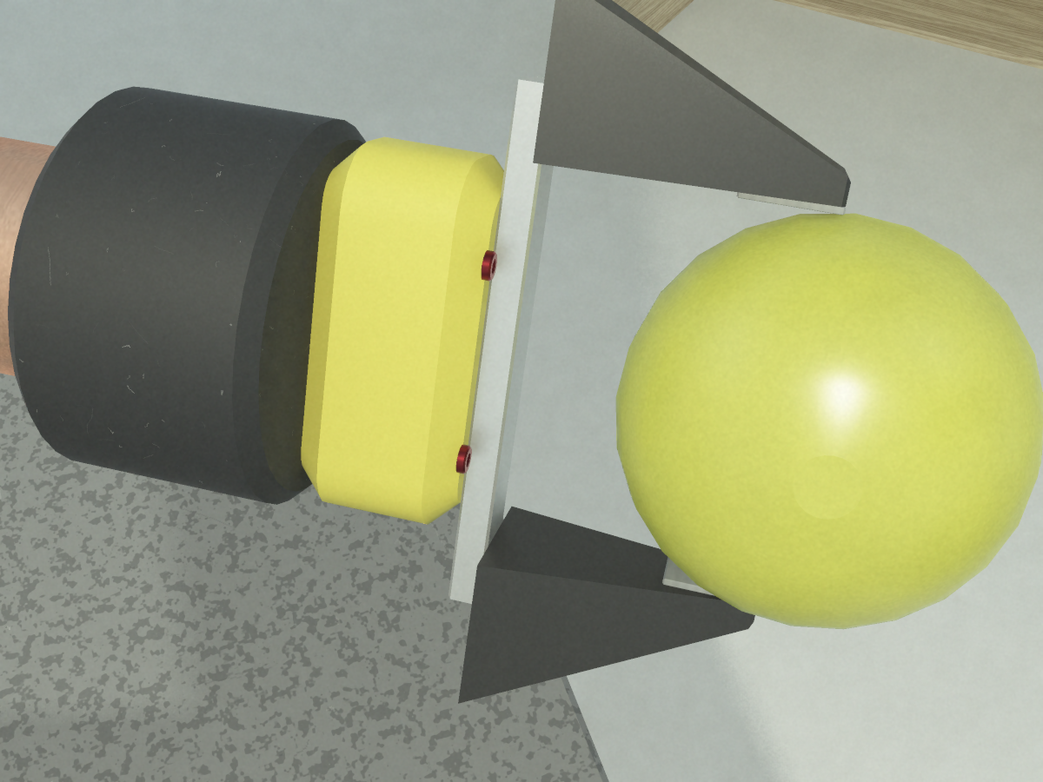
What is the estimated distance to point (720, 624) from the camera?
8.26 inches

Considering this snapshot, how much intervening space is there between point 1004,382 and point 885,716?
1188 millimetres

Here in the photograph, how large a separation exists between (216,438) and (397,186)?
49 mm

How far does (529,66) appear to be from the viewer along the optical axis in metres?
1.807

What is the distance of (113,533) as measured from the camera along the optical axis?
1.160ft

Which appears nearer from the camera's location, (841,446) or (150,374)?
(841,446)

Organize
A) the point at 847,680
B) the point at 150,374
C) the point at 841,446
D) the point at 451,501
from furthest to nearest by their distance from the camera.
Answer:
the point at 847,680 > the point at 451,501 > the point at 150,374 > the point at 841,446

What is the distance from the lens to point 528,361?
1.508 metres

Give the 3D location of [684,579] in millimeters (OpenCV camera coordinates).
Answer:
(29, 33, 211)

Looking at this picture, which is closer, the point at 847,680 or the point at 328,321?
the point at 328,321

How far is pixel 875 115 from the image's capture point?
1762 millimetres

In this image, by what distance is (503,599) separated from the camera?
210 mm

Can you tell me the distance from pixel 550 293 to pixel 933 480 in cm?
140.9

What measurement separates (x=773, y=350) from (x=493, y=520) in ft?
0.222

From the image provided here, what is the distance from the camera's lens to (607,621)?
0.210 meters

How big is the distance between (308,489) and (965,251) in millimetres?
1437

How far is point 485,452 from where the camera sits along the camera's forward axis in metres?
0.210

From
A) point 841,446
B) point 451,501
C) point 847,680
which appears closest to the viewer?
point 841,446

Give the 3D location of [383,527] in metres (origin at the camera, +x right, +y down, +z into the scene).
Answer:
(-0.041, 0.040, 0.356)

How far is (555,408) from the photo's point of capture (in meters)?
1.470

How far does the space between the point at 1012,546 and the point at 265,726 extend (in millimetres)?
1230

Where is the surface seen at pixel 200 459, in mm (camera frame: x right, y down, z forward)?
(-52, 11, 197)
